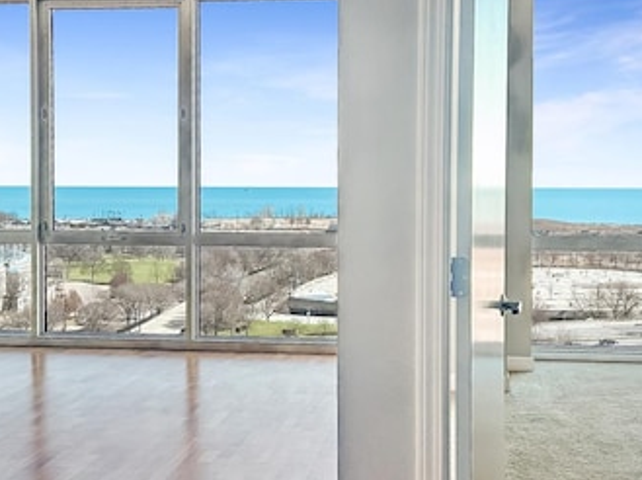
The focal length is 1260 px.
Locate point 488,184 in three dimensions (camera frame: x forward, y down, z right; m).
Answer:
(3.15, -0.14, 0.41)

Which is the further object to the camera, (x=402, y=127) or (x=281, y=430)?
(x=281, y=430)

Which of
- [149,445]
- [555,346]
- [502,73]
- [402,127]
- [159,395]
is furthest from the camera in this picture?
[555,346]

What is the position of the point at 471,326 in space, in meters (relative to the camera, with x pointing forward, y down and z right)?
(2.80, 0.19, 0.33)

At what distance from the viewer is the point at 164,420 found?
639cm

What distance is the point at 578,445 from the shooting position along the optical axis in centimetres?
601

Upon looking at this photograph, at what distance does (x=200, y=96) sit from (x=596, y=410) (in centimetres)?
395

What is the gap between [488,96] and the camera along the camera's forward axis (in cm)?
309

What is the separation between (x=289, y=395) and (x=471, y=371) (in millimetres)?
4492

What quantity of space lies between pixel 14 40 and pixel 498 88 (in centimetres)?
689

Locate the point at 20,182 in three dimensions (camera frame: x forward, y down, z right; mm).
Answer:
(9496, -440, -2286)

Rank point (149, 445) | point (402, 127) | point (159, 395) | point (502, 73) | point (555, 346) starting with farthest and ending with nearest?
point (555, 346) > point (159, 395) > point (149, 445) > point (502, 73) > point (402, 127)

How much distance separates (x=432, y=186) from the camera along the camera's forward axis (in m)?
2.66

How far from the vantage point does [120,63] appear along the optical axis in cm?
944

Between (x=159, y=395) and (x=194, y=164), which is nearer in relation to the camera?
(x=159, y=395)

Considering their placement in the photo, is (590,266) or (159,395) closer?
(159,395)

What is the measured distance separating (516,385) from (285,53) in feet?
10.3

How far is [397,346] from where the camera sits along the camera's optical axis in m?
2.68

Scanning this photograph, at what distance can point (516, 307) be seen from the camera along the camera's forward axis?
3279 mm

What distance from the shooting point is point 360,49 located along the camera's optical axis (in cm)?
267

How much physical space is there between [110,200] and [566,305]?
3.48 metres

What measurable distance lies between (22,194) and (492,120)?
6875 mm

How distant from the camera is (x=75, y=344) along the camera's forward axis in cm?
933
